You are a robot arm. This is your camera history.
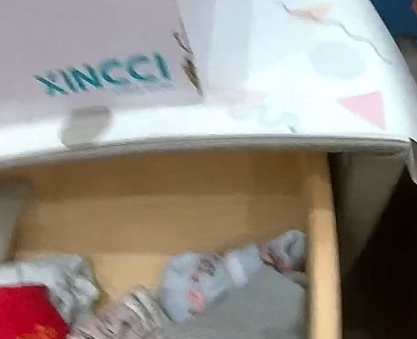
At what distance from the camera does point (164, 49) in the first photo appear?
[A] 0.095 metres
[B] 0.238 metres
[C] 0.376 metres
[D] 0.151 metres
[D] 0.151 metres
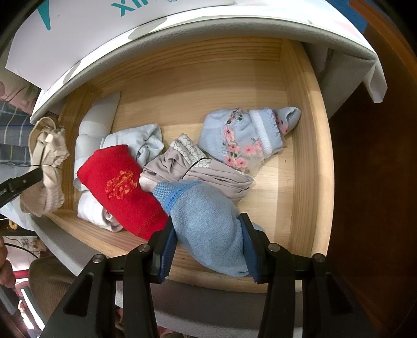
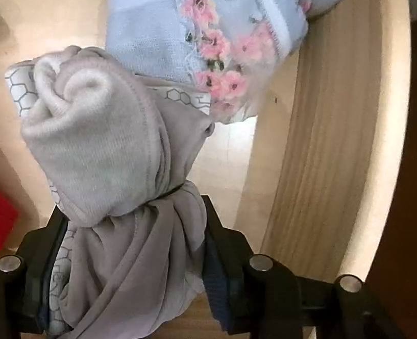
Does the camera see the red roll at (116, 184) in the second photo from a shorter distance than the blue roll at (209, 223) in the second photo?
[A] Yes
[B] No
[B] No
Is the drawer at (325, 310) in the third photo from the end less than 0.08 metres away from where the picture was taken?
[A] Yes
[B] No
[B] No
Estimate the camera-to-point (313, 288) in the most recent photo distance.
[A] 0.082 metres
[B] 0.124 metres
[A] 0.082 metres
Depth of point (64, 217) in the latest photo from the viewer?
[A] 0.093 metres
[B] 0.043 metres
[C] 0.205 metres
[A] 0.093 metres
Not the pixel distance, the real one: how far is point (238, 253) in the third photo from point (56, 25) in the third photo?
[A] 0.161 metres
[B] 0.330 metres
[B] 0.330 metres
